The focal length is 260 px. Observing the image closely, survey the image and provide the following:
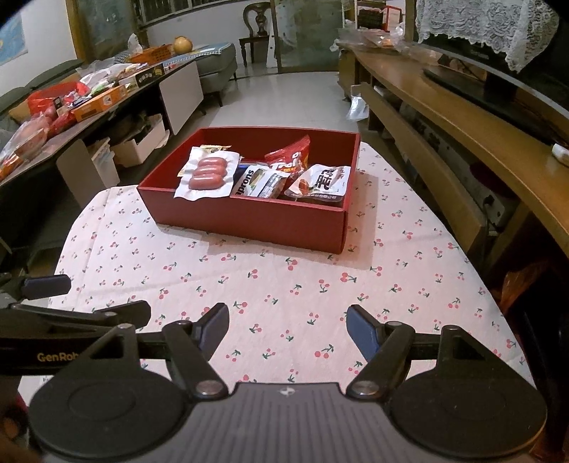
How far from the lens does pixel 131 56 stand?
1208mm

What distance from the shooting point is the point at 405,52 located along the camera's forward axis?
726mm

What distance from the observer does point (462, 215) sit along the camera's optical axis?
299 millimetres

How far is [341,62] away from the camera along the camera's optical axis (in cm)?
120.7

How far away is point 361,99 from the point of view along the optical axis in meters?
0.923

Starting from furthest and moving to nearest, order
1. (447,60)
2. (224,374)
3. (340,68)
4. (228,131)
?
(340,68) → (447,60) → (228,131) → (224,374)

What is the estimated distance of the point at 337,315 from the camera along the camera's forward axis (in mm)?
255

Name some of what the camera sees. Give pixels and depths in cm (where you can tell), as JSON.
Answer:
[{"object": "cherry-print tablecloth", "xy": [285, 285], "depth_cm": 28.4}, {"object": "white sachet", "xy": [324, 183], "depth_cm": 30.3}, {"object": "sausage pack", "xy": [208, 175], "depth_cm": 29.6}, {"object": "cluttered counter", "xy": [71, 103]}, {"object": "red snack bag", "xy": [290, 160], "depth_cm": 36.2}, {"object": "red box", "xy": [249, 217], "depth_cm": 30.0}]

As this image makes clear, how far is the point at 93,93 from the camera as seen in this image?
0.706 meters

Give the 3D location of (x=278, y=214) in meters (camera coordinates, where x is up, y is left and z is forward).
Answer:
(0.036, 0.009, 0.282)

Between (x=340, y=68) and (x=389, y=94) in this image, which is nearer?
(x=389, y=94)

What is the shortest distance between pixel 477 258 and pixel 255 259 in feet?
0.969

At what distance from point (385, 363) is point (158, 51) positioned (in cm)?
201.4

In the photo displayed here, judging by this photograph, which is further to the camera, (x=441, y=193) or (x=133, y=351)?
(x=441, y=193)

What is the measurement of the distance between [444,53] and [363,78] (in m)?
0.569

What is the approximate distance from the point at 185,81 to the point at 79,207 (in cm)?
98.5

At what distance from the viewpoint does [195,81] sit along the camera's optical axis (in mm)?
1252

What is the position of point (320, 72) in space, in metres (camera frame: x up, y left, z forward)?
(1.683, -0.327, 2.130)
